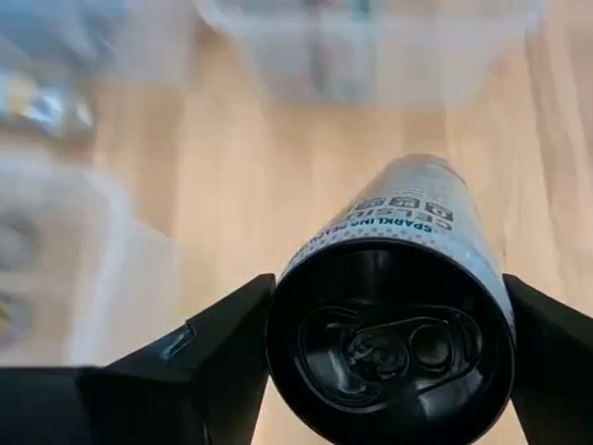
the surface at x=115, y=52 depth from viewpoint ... 46 cm
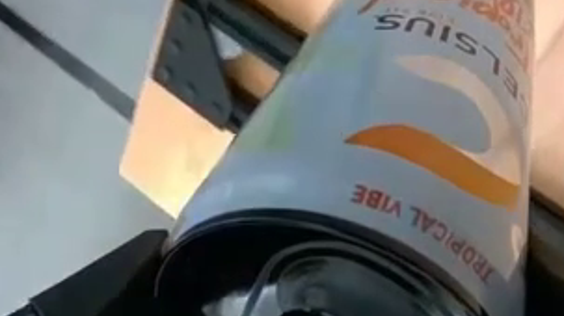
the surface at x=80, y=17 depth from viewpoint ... 159 cm
